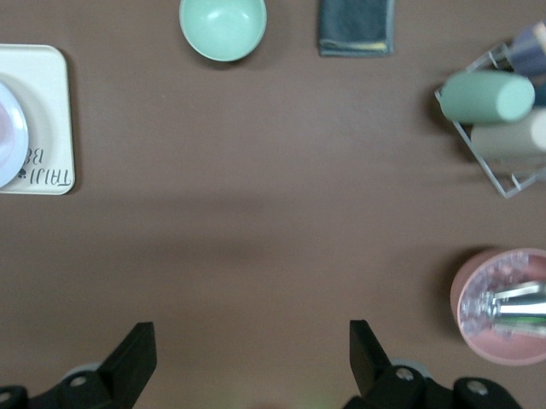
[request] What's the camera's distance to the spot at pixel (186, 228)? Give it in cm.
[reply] It's 62.4 cm away.
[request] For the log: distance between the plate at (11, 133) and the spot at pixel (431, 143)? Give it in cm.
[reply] About 76.6 cm apart.
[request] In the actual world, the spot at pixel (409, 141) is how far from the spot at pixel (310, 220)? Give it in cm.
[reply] I get 22.4 cm.
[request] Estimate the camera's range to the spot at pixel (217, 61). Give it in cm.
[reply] I'd say 57.2 cm.
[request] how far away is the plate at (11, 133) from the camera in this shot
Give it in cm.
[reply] 60.9 cm or so.
